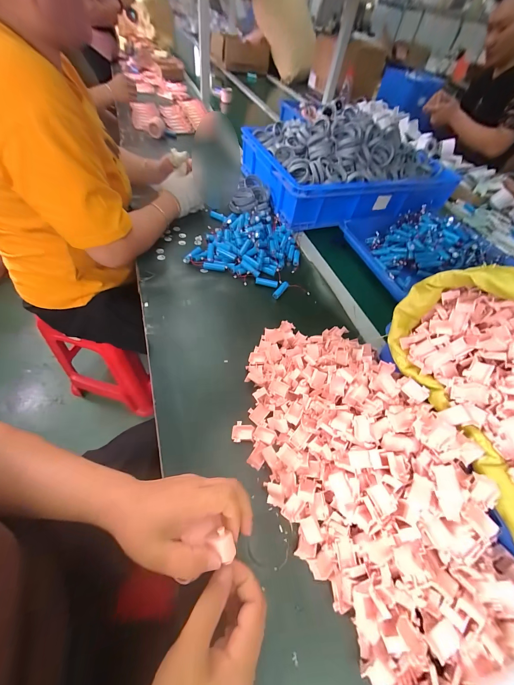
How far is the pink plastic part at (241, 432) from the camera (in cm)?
37.3
